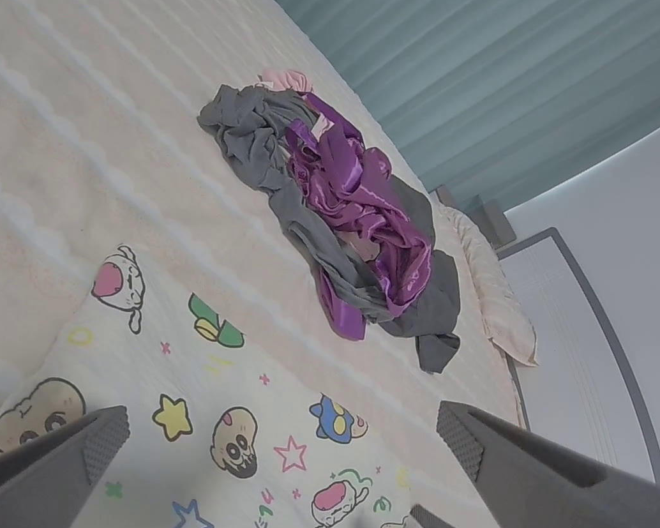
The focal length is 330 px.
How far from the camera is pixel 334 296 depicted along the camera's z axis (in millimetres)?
355

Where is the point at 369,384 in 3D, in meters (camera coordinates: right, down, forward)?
(0.048, 0.139, 0.374)

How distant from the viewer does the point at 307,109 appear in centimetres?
46.4

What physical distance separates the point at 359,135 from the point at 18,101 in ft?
1.318

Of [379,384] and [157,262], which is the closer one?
[157,262]

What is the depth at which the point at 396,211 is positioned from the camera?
36.5 centimetres

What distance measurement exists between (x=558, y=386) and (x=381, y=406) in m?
1.154

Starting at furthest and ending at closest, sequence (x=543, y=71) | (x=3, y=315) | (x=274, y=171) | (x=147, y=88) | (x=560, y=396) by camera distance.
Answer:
(x=543, y=71)
(x=560, y=396)
(x=274, y=171)
(x=147, y=88)
(x=3, y=315)

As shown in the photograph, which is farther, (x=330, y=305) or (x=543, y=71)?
(x=543, y=71)

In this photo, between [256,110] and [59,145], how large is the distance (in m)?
0.239

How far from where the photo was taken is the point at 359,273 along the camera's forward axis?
387 mm

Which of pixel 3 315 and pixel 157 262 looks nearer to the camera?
pixel 3 315

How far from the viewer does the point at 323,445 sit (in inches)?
8.65

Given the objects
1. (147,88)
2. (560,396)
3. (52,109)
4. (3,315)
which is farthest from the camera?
(560,396)

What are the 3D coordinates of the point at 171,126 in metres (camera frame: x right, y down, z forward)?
(-0.149, -0.132, 0.277)

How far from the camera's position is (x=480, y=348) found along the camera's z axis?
0.940 m

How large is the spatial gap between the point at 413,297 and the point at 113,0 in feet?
1.617

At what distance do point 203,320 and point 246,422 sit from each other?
0.067 meters

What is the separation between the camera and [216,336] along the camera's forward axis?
0.637 ft

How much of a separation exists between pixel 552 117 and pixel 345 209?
5.647ft

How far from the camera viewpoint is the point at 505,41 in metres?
1.229

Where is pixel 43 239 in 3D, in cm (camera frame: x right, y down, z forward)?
(-16.3, -1.3, 14.6)

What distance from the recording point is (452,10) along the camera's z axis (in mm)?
1164
